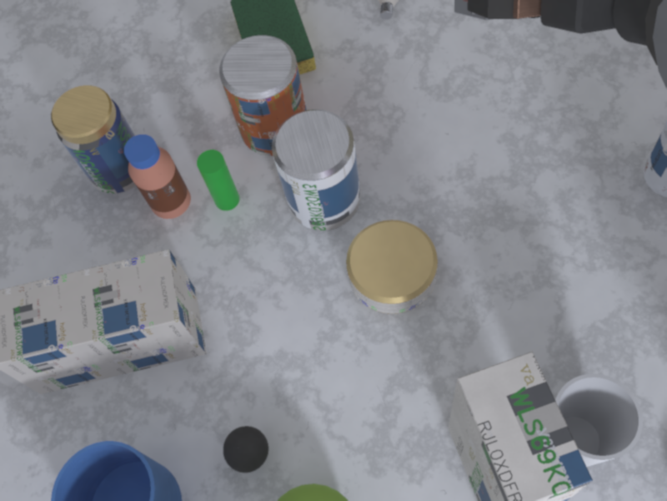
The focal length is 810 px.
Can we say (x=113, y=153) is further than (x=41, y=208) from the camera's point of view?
No

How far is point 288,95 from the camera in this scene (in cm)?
76.5

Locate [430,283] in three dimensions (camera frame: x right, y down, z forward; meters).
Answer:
(0.089, 0.030, 0.737)

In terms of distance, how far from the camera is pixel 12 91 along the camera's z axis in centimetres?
91.2

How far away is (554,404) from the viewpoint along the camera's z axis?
1.802 feet

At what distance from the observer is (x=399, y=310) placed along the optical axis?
74.9cm

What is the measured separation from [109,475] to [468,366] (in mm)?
337

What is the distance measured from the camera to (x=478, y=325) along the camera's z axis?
0.75 meters

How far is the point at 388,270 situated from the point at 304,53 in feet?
0.89

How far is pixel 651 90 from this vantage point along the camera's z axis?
0.84m

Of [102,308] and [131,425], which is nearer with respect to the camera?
[102,308]

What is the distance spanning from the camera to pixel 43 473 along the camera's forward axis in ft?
2.39

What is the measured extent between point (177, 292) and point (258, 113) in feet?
0.64

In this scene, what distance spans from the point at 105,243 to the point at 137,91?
186 mm

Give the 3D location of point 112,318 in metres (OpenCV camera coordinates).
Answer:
(-0.186, 0.057, 0.680)

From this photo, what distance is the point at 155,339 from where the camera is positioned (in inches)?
27.55

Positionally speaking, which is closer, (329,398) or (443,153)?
(329,398)
